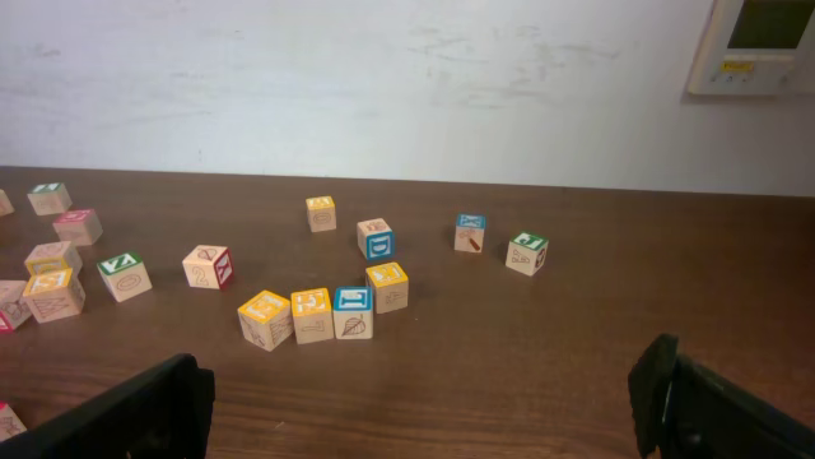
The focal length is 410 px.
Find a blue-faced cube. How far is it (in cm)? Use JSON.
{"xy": [375, 233], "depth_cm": 43.5}
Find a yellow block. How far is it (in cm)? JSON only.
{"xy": [268, 305], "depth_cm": 33.2}
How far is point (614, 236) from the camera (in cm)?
49.8
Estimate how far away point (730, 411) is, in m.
0.07
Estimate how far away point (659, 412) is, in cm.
8.4
